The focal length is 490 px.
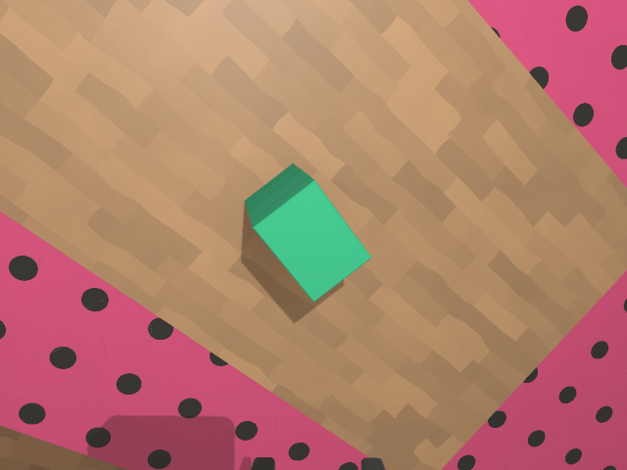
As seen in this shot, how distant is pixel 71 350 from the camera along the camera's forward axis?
40.7 centimetres

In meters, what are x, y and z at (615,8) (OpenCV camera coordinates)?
(0.259, -0.194, 0.421)

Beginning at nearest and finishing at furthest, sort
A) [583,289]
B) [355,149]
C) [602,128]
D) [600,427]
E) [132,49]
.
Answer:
[132,49] → [355,149] → [602,128] → [583,289] → [600,427]

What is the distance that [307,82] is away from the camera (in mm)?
388

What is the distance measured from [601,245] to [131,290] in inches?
17.18

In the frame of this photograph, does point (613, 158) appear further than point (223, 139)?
Yes

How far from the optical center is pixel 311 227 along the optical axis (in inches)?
12.57

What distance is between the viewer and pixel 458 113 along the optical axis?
16.45 inches

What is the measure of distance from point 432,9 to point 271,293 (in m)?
0.267

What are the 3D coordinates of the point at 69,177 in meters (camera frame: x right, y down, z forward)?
(-0.185, -0.043, 0.373)

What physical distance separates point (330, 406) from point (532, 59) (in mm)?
359

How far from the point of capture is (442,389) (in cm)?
48.7

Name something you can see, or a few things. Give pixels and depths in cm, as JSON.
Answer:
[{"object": "box", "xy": [305, 231], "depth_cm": 31.9}]

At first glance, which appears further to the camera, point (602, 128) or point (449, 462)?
point (449, 462)

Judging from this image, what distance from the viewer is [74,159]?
370 mm

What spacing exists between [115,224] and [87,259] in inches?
1.43

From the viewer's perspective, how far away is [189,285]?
1.350ft

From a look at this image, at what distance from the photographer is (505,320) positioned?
48.0cm
